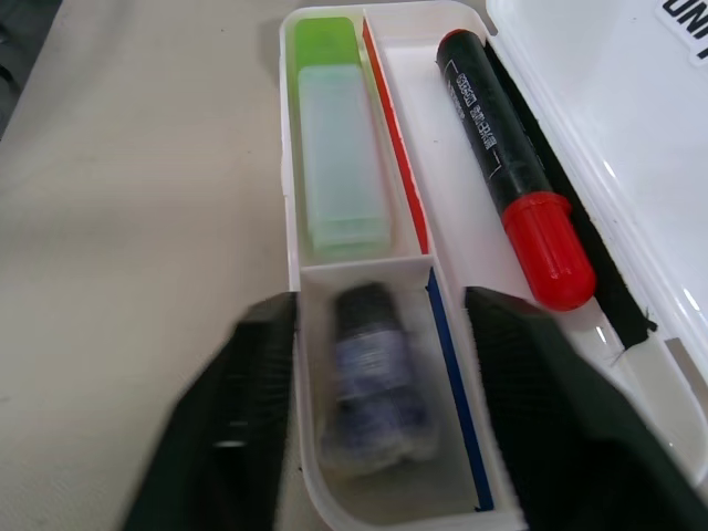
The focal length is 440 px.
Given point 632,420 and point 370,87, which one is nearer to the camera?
point 632,420

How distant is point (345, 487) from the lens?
10.0 cm

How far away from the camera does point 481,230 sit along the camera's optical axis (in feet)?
0.455

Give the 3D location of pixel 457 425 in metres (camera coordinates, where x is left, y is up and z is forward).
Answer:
(-0.027, -0.040, 0.109)

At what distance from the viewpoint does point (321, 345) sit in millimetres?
116

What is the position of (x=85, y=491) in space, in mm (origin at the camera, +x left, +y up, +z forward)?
(60, -52, 99)

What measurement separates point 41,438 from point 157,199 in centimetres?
7.5

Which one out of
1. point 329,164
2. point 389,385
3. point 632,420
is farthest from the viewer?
point 329,164

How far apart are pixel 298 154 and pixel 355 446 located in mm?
90

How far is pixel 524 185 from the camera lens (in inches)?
5.03

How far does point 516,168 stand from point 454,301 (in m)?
0.045

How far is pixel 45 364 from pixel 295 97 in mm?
111

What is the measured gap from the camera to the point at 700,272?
0.102 meters

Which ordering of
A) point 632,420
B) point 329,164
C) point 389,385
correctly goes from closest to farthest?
1. point 632,420
2. point 389,385
3. point 329,164

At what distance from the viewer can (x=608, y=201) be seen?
0.407 feet

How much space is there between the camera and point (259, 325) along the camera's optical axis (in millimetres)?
90

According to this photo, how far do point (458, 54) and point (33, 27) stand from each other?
177mm

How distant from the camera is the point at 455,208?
14.3cm

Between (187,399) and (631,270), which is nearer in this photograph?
(187,399)

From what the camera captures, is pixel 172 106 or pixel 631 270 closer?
pixel 631 270

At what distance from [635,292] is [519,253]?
30mm

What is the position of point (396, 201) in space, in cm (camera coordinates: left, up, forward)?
(-1.6, 2.1, 14.2)

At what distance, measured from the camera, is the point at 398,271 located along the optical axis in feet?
0.393
